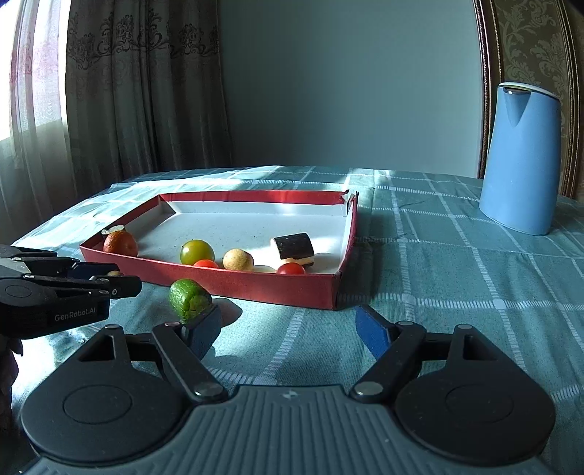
Say whether the point at column 229, row 377 sits closer to the lens than the point at column 263, row 33 does. Yes or no?
Answer: yes
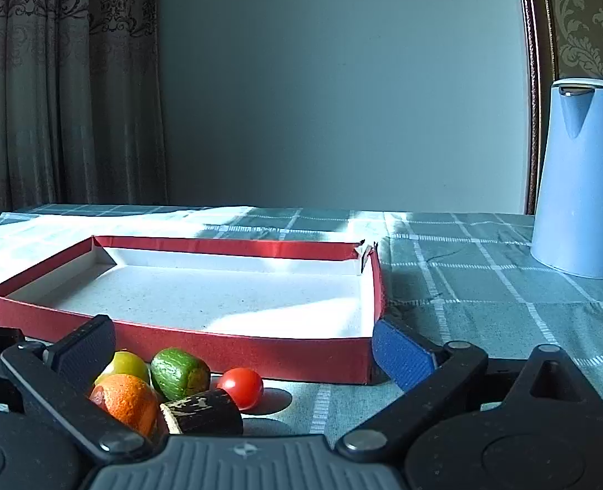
Say whether the point at column 229, row 129 sits closer to the lens than the point at column 530, row 263 does. Yes or no?
Answer: no
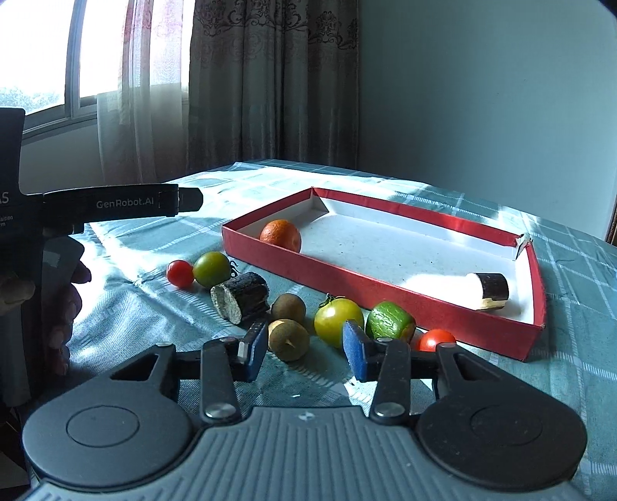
Say whether the point at column 177, row 117 sits closer to the lens than the point at column 454, row 323 does. Yes or no?
Answer: no
